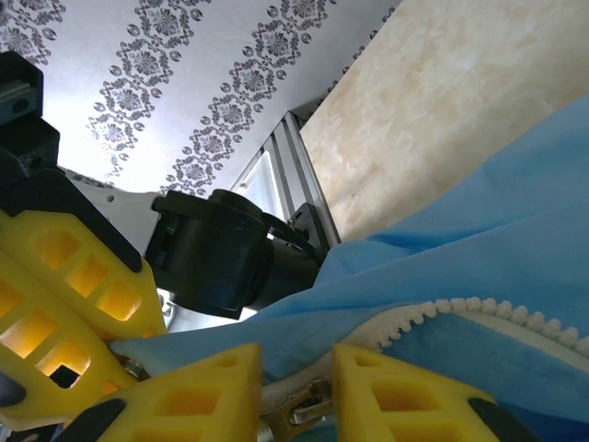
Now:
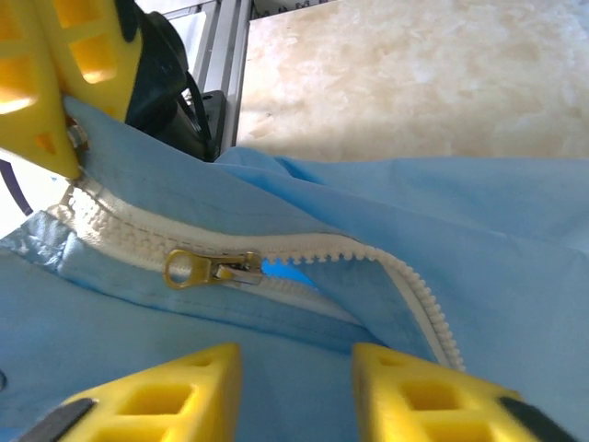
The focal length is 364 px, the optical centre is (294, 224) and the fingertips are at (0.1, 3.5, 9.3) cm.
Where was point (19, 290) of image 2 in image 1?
out of view
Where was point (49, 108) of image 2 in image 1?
[102, 358]
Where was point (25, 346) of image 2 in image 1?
out of view
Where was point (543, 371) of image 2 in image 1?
out of view
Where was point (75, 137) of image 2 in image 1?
[133, 368]
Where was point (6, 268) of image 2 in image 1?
out of view
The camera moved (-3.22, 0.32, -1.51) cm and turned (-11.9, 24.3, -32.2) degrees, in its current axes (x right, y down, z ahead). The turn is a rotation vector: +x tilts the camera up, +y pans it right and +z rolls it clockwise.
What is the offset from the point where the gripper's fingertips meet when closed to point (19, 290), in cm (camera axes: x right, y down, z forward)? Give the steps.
In image 1: out of view, so can't triangulate
Depth ≈ 9.4 cm
Right of the camera ≈ -7.3 cm
Down from the camera ≈ 1.7 cm
From the fingertips = (right, down, depth) - fingertips = (-7.3, 1.7, 9.4) - (0.1, 3.5, 9.3) = (-7.4, -1.8, 0.1) cm
Is that point where the fingertips would close? no
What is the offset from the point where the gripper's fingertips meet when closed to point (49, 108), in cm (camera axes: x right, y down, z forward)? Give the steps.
In image 1: (102, 358)
Lens distortion: small
With the camera's turn undone = (102, 358) rotated by (11.9, -24.3, 32.2) degrees = (-203, 93)
Parallax in x = -203 - 49 = -252 px
Pixels from centre = -203 - 294 = -497 px
Depth = (focal length · move right - pixels from centre · move ahead) / parallax = (364 · (-3.22) - (-497) · (-1.51)) / (-252) = (-1172.08 - 750.47) / (-252) = -1922.55 / (-252) = 7.6 cm
Right of the camera = (x - centre x) · depth / focal length = (49 - 294) · 7.6 / 364 = -5.1 cm
Down from the camera = (y - centre y) · depth / focal length = (108 - 224) · 7.6 / 364 = -2.4 cm
From the fingertips = (right, down, depth) - fingertips = (-5.1, -2.4, 7.6) - (0.1, 3.5, 9.3) = (-5.2, -5.9, -1.7) cm
Is that point where the fingertips would close? no
